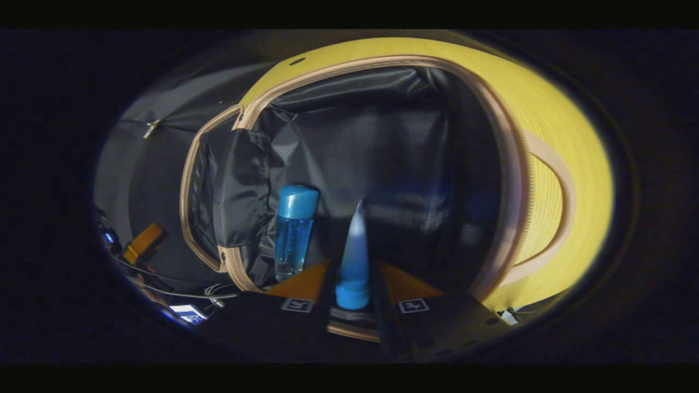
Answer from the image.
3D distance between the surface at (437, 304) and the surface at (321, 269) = 10 centimeters
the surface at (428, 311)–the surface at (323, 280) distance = 8 centimeters
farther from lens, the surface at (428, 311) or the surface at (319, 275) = the surface at (319, 275)
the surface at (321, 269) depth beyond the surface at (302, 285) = 3 centimeters
